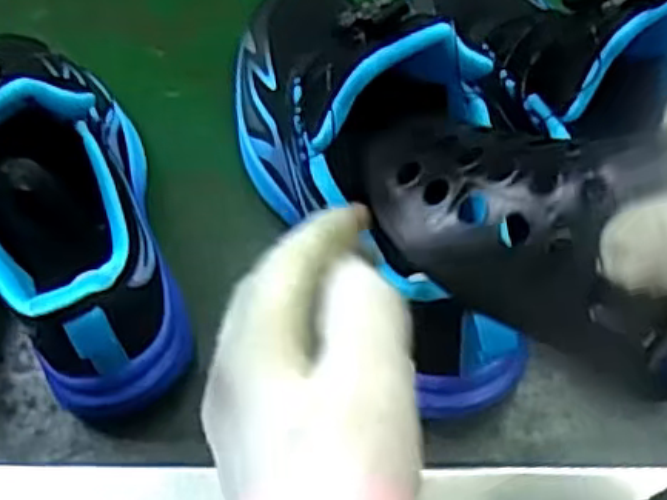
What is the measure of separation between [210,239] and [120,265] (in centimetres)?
9.5

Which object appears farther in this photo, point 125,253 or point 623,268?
point 125,253

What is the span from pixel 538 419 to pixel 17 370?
26.4 cm

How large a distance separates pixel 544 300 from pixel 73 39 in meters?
0.396

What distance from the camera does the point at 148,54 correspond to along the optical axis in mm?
555

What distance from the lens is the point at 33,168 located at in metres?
0.406

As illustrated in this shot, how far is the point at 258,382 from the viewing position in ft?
0.891

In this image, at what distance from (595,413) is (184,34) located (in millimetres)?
327

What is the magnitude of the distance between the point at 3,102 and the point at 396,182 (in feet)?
0.576

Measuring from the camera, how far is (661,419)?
0.439 metres

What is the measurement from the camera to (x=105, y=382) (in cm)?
41.5

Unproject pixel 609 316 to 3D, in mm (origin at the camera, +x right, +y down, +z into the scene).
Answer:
(79, 19, 265)

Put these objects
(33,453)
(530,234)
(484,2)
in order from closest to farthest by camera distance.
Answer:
(530,234), (33,453), (484,2)

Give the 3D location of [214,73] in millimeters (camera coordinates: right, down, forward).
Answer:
(-72, -107, 548)

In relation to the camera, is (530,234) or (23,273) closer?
(530,234)

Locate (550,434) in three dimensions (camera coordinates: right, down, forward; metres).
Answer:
(0.103, 0.088, 0.438)

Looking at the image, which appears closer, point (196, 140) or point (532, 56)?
point (532, 56)

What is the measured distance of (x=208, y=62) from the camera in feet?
1.812

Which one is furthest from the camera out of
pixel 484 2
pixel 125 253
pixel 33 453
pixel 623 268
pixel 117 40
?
pixel 117 40

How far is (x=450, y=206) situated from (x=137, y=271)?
17.0 cm

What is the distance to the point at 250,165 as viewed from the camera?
501 mm

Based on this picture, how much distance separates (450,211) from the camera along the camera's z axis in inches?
11.38

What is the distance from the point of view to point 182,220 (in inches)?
19.27
